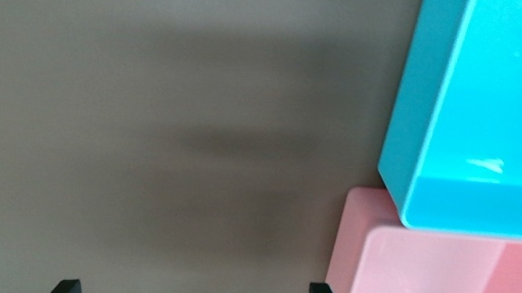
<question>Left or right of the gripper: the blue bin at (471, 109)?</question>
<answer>right</answer>
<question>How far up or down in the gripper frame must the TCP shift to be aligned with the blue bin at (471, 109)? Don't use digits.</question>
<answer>up eight centimetres</answer>
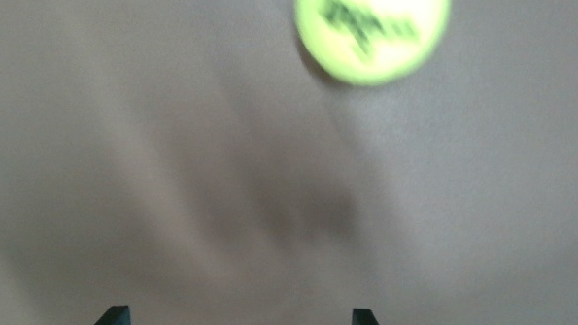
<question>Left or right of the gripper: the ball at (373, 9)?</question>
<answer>right</answer>
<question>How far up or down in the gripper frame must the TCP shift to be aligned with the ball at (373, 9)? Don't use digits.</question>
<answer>up fourteen centimetres</answer>
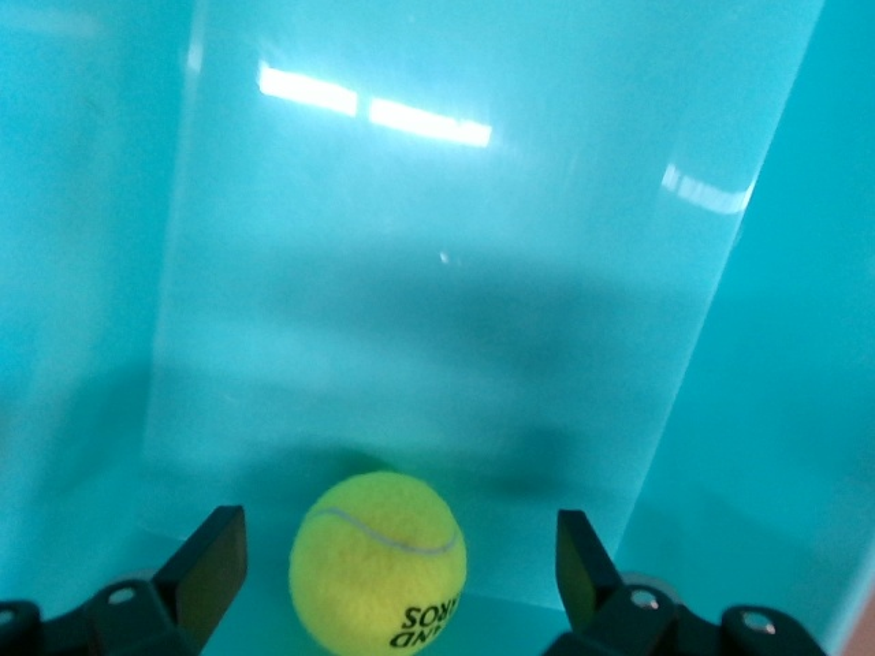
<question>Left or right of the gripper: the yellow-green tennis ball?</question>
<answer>left</answer>
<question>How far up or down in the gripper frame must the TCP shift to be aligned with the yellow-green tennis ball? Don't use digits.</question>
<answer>down two centimetres</answer>
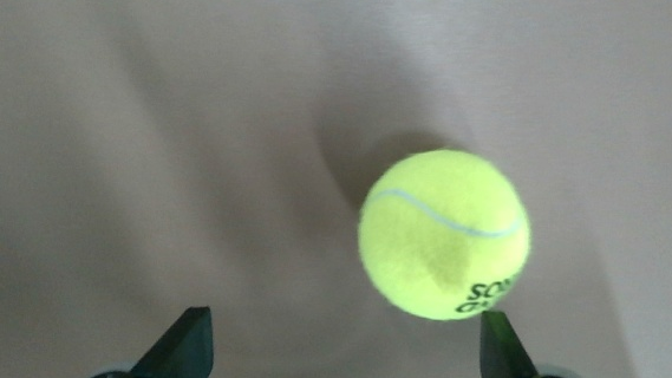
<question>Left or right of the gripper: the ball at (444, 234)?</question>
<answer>right</answer>
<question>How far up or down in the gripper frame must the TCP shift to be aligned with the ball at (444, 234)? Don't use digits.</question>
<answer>up three centimetres</answer>
